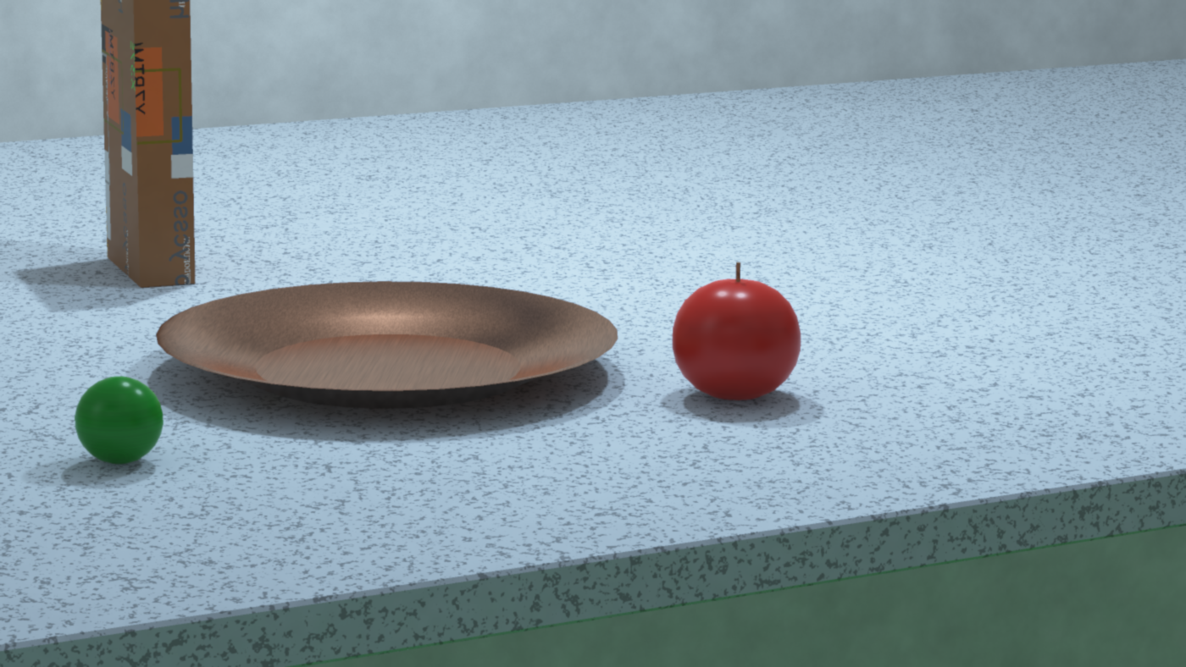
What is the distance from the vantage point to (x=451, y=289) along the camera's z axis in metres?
1.74

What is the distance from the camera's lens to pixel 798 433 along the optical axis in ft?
4.98

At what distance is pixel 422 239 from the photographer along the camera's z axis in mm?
1976

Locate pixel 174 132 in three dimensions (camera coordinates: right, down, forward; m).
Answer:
(-0.255, -0.123, 1.807)

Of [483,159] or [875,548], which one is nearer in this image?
[875,548]

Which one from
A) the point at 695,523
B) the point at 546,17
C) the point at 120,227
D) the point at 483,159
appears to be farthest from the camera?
the point at 546,17

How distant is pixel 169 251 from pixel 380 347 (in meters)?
0.22

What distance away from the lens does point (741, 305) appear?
5.094 ft

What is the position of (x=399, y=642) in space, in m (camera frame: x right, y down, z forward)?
(-0.084, 0.133, 1.279)

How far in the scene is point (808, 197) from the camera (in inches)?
84.00

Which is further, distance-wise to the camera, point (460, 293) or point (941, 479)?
point (460, 293)

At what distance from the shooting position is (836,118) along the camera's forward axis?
8.109 feet

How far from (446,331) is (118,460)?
30.6cm

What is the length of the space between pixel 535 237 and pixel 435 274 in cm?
13.3

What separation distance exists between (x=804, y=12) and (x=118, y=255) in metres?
0.92

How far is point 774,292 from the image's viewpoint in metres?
1.57

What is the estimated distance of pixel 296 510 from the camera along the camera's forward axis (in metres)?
1.38
